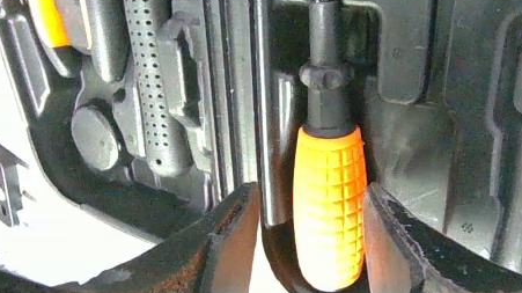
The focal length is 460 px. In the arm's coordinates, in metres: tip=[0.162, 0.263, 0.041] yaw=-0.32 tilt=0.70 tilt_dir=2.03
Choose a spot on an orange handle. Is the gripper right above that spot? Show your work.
Orange handle: pixel (329, 183)
Spot straight below the gripper: (329, 176)
Gap right in the picture ≈ 0.000 m
Gap up in the picture ≈ -0.002 m
Picture right, in the arm's axes = (cos(yaw), sin(yaw)) = (cos(-0.32), sin(-0.32)) = (0.949, -0.315)
Picture up, in the arm's axes = (-sin(yaw), cos(yaw)) = (0.315, 0.949)
Move = gap right × picture right + gap up × picture up = 0.000 × (0.949, -0.315) + (-0.002) × (0.315, 0.949) = (-0.001, -0.002) m
Goal = tip + move = (0.162, 0.263) + (-0.001, -0.002) = (0.161, 0.261) m
Distance to move = √((-0.001)² + (-0.002)²) = 0.002 m
Lined up (within 0.02 m)? 0.002 < 0.02, so yes
